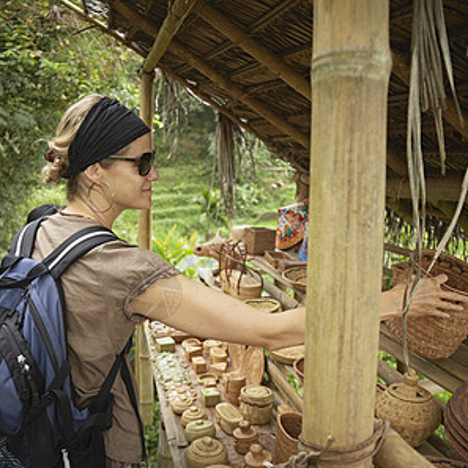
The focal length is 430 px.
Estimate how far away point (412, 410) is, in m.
1.67
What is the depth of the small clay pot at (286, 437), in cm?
218.9
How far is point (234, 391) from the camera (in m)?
3.08
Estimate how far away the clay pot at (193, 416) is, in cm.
287.5
